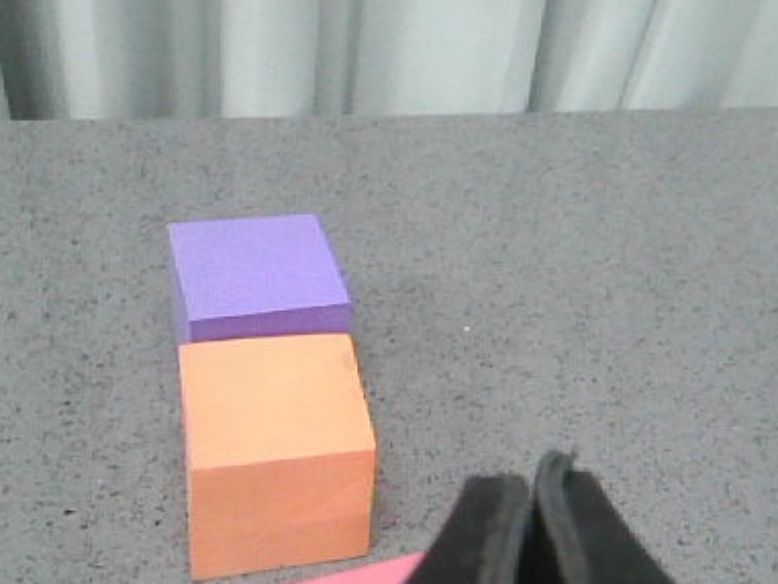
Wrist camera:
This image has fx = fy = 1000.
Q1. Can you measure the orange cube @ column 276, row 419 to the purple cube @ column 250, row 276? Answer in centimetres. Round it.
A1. roughly 8 cm

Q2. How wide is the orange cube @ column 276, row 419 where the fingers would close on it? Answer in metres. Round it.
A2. roughly 0.06 m

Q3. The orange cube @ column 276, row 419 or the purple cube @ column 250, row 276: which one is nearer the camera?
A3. the orange cube

